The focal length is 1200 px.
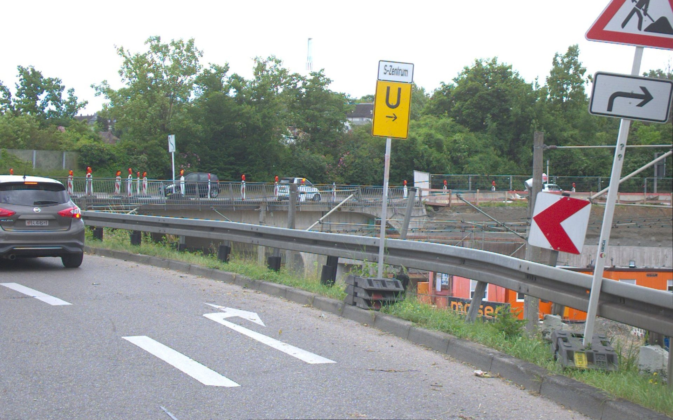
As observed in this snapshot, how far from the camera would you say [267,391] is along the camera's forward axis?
874 cm

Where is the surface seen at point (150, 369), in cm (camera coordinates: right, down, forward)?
(-148, 132, 969)

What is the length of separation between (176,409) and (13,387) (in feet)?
4.97

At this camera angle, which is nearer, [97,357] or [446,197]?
[97,357]

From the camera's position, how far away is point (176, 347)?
36.0 ft

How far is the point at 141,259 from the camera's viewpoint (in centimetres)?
2154

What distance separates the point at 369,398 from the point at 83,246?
11163 millimetres

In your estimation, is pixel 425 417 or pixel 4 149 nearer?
pixel 425 417

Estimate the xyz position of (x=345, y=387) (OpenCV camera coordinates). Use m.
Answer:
(0.09, 1.34, 8.91)

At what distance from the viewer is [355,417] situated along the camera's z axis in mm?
7739

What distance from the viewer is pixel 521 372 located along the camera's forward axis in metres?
9.07

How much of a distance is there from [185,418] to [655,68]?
4294 mm

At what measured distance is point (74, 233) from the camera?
18796 millimetres

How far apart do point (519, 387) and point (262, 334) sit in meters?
3.68

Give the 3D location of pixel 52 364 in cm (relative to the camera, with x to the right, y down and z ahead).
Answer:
(-233, 130, 991)

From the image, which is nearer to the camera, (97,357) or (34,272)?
(97,357)

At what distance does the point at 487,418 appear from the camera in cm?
779

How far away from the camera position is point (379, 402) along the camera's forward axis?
27.0 feet

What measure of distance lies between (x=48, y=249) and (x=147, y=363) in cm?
902

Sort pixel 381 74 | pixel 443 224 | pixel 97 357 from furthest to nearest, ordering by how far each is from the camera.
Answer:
1. pixel 443 224
2. pixel 381 74
3. pixel 97 357

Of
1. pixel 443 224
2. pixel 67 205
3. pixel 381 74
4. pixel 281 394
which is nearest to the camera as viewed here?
pixel 281 394

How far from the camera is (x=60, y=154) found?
2969 inches

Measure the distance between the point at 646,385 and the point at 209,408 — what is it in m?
2.90
